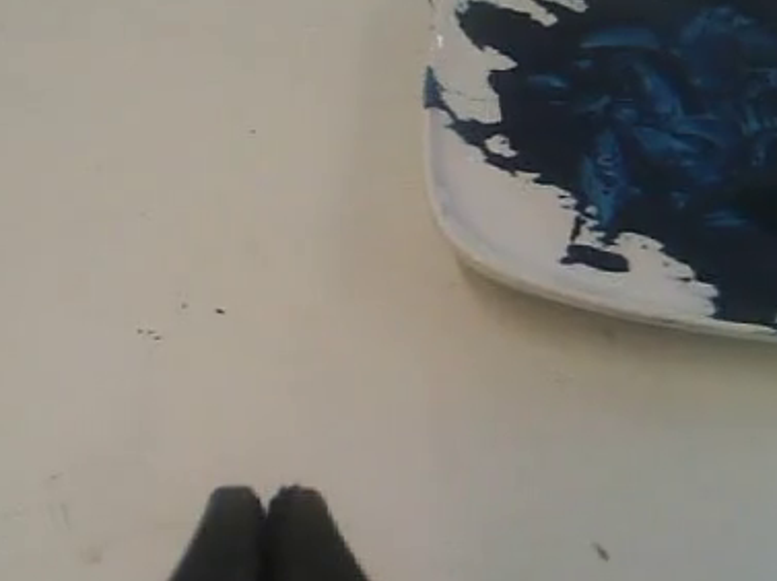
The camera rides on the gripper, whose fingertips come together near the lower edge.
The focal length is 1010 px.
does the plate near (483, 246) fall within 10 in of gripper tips Yes.
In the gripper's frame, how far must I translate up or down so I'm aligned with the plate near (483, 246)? Down 0.9 in.
